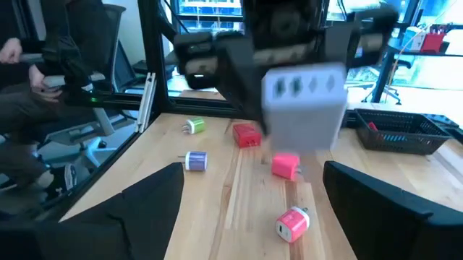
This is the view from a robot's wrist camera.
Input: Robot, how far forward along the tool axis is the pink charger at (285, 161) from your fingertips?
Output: 26.5 cm
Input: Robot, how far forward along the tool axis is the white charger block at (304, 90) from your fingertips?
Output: 3.9 cm
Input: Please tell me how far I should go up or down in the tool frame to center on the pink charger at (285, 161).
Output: Down 13.9 cm
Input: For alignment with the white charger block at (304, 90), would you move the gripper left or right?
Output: Right
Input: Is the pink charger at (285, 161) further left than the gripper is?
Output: No
